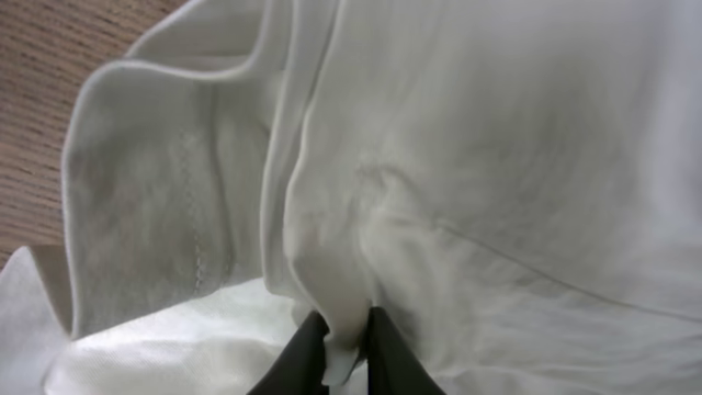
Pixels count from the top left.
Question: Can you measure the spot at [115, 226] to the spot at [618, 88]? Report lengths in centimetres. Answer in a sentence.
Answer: The spot at [115, 226] and the spot at [618, 88] are 12.9 cm apart.

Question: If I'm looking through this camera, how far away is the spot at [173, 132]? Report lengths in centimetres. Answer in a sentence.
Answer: The z-distance from the camera to the spot at [173, 132] is 8.4 cm.

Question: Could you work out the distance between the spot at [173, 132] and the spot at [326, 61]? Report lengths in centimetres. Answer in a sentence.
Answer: From the spot at [173, 132] to the spot at [326, 61] it is 4.0 cm.

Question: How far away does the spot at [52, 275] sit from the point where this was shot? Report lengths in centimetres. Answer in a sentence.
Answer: The spot at [52, 275] appears at a camera distance of 9.7 cm.

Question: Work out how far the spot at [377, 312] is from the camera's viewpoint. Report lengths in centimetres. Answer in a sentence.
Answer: Measured from the camera, the spot at [377, 312] is 8.8 cm away.

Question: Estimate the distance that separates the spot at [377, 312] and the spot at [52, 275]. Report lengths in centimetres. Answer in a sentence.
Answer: The actual distance between the spot at [377, 312] and the spot at [52, 275] is close to 9.0 cm.

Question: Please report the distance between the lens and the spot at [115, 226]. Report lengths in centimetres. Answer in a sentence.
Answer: The estimated depth of the spot at [115, 226] from the camera is 8.8 cm.

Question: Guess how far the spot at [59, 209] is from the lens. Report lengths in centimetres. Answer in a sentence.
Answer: Along the camera's viewing axis, the spot at [59, 209] is 9.0 cm out.

